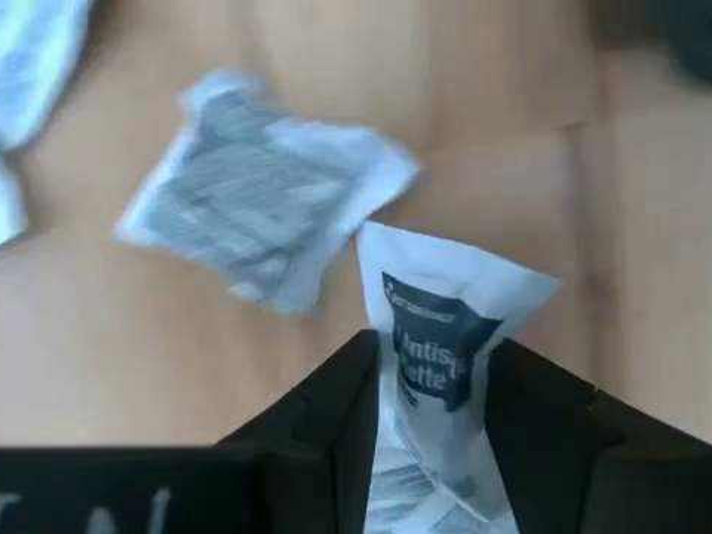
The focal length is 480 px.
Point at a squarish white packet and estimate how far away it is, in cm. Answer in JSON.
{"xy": [451, 295], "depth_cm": 10.2}
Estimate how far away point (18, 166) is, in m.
0.105
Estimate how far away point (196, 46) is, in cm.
10.0
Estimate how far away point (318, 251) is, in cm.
10.8
